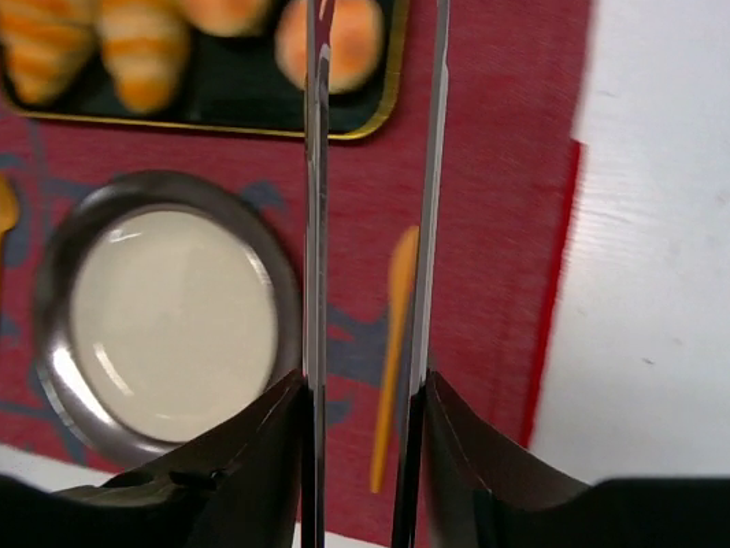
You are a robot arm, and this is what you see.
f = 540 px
Relative to the gripper, the red cloth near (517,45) is on the right.
The remaining forward travel before the fingers are even with the plate near (170,307) is 0.180m.
The horizontal offset in the image from the tool tip to the plate near (170,307) is 0.159m left.
